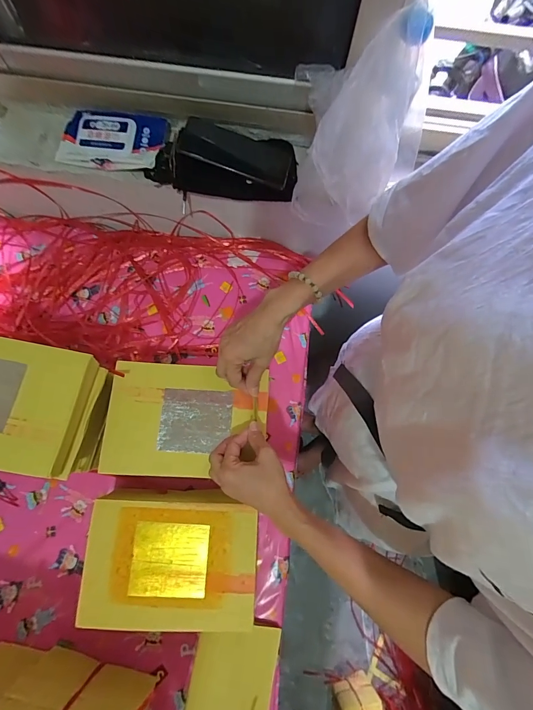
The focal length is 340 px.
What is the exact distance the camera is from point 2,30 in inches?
19.05

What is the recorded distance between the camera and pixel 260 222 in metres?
0.632

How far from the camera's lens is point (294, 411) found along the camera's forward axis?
0.598 meters

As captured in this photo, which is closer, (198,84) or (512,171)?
(512,171)

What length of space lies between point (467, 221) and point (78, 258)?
0.660 m

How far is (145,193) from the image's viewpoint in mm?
583

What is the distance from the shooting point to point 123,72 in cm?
49.9

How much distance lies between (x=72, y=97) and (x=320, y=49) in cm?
39.5

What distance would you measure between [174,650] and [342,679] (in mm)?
922

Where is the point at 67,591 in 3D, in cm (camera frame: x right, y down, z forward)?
(-30.4, 36.2, 51.5)

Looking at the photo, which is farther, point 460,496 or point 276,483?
point 276,483

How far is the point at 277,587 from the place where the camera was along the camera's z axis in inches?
20.48

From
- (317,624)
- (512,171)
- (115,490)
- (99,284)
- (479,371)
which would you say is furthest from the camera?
(317,624)

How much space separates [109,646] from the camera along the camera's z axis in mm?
491

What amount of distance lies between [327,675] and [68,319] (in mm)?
1331

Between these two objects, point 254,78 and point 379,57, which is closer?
point 379,57

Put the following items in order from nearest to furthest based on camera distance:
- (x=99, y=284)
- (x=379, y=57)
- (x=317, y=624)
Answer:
(x=379, y=57)
(x=99, y=284)
(x=317, y=624)

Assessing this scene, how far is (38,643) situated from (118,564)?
0.630 ft

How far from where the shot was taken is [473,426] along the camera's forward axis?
0.709 ft

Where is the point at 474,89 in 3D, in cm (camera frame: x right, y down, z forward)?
(73.6, -93.7, 118.8)

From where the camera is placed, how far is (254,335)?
412mm

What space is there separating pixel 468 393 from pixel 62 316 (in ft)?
2.166

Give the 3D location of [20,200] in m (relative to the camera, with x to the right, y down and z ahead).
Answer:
(-0.466, -0.292, 0.638)
